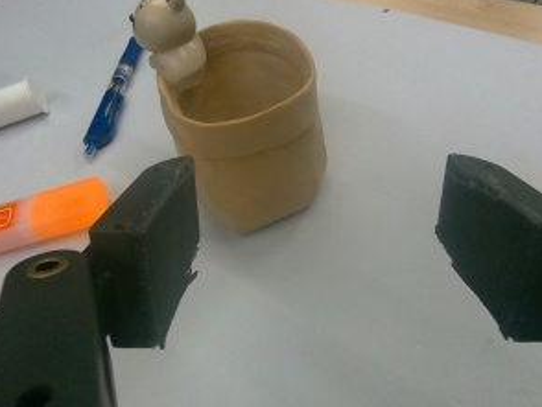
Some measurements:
If a reach ended at the tan cup at pixel [244, 120] instead of the blue pen at pixel [100, 135], which way must the arm go to fix it, left or right?
Answer: left
Scanning this photo from top to bottom, which do you reach first, the blue pen at pixel [100, 135] or the orange highlighter at pixel [56, 212]?
Answer: the blue pen
If fog creeps into the image from the top edge, which of the orange highlighter at pixel [56, 212] or the blue pen at pixel [100, 135] is swallowed first?
Answer: the blue pen
Where would you grab the blue pen at pixel [100, 135], its left or right side, to pull it out toward the nearest side edge of the image?
Answer: left
In image pixels, stepping by dx = x of the orange highlighter at pixel [56, 212] minus x of the tan cup at pixel [244, 120] moves you which way, left or right?
Answer: left
With one ping from a sonar on the camera, would it pick up the echo off the blue pen at pixel [100, 135] before the one off the tan cup at pixel [244, 120]?
Answer: no
